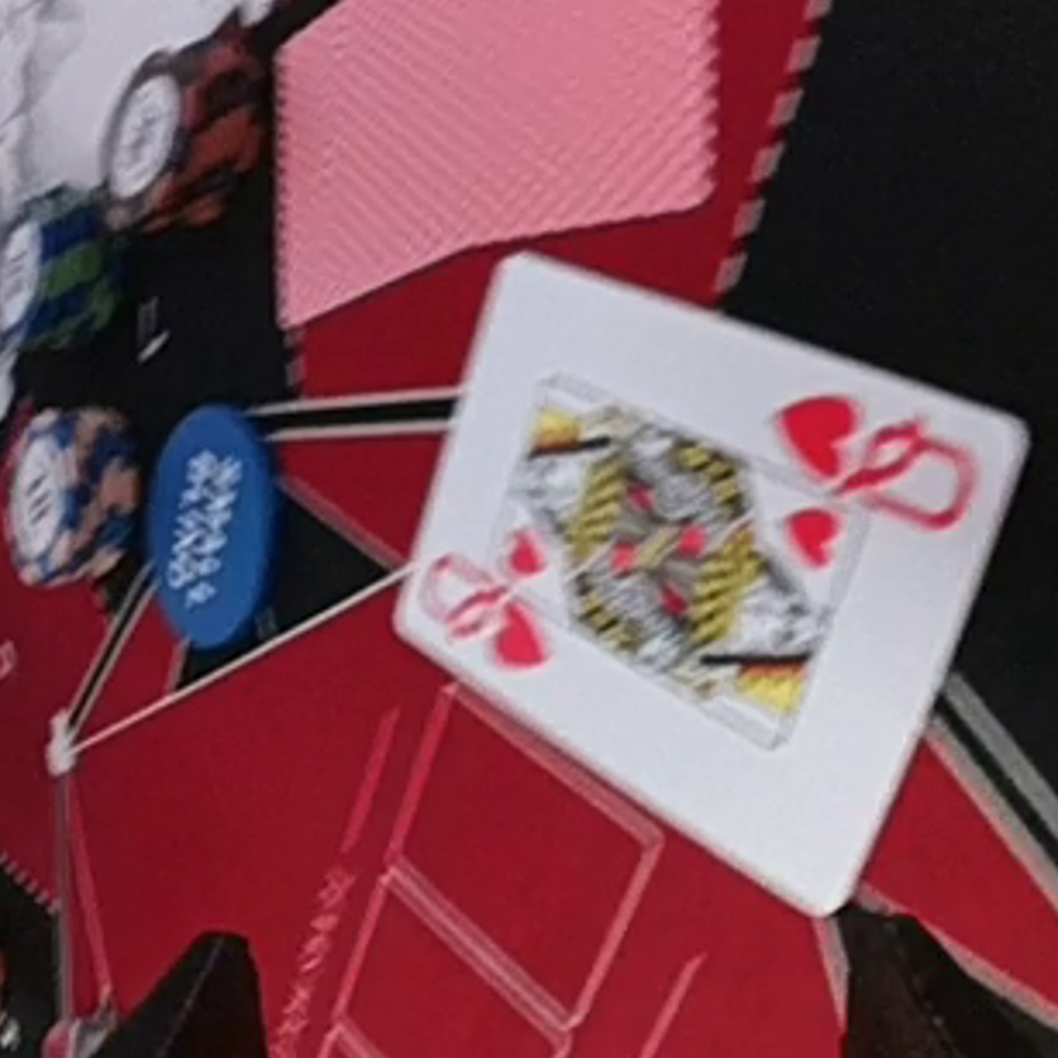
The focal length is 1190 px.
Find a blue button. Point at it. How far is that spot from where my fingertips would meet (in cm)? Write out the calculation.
Where the fingertips would meet: pixel (557, 986), depth: about 9.4 cm
Blue button: pixel (215, 504), depth: about 22.8 cm
Ahead = object depth - fingertip depth = 22.8 - 9.4 = 13.4 cm
Right of the fingertips: about -6.6 cm
Down from the fingertips: about -2.8 cm
Straight-line distance = sqrt(ahead^2 + right^2 + down^2) = sqrt(13.4^2 + (-6.6)^2 + (-2.8)^2) = 15.2 cm
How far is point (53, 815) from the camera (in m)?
0.28
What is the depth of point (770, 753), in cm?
14.1
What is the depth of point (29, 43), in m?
0.36
